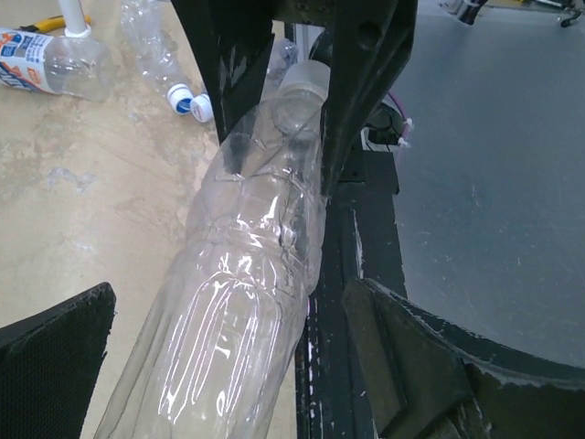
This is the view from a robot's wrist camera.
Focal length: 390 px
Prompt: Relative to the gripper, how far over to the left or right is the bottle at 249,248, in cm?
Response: right 0.5

